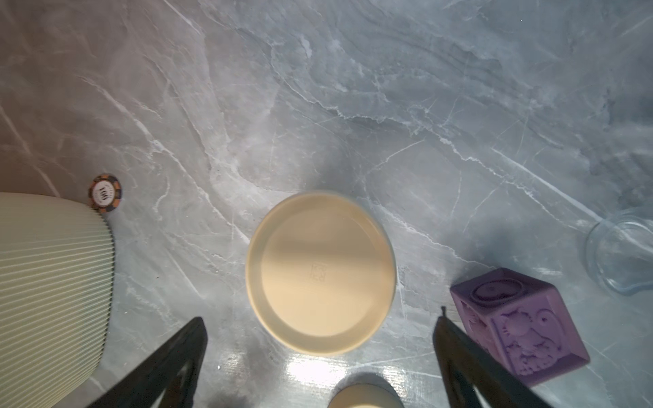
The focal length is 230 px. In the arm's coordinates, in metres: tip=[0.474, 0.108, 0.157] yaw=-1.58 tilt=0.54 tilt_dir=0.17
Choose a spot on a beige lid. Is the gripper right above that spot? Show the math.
Beige lid: at (320, 273)
Where the gripper would land: (326, 305)
Error right in the picture ≈ -0.003 m
Error up in the picture ≈ 0.015 m
Picture right, in the arm's axes = (cos(yaw), sin(yaw)) = (cos(-1.58), sin(-1.58)) = (-0.009, -1.000)
Picture up, in the arm's axes = (-sin(yaw), cos(yaw)) = (1.000, -0.009)
Move = error right × picture right + error up × picture up = -0.003 × (-0.009, -1.000) + 0.015 × (1.000, -0.009) = (0.015, 0.003) m
Target = tip + move = (0.474, 0.108) + (0.015, 0.003) = (0.489, 0.111) m
Distance to move = √(0.015² + 0.003²) = 0.015 m
Lined up (within 0.02 m)? 0.015 < 0.02, so yes
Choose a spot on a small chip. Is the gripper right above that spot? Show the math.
Small chip: at (104, 193)
Where the gripper would land: (326, 305)
Error right in the picture ≈ -0.264 m
Error up in the picture ≈ 0.067 m
Picture right, in the arm's axes = (cos(yaw), sin(yaw)) = (cos(-1.58), sin(-1.58)) = (-0.009, -1.000)
Picture up, in the arm's axes = (-sin(yaw), cos(yaw)) = (1.000, -0.009)
Move = error right × picture right + error up × picture up = -0.264 × (-0.009, -1.000) + 0.067 × (1.000, -0.009) = (0.069, 0.263) m
Target = tip + move = (0.474, 0.108) + (0.069, 0.263) = (0.543, 0.371) m
Distance to move = √(0.069² + 0.263²) = 0.272 m
Lined up (within 0.02 m)? 0.272 ≥ 0.02, so no
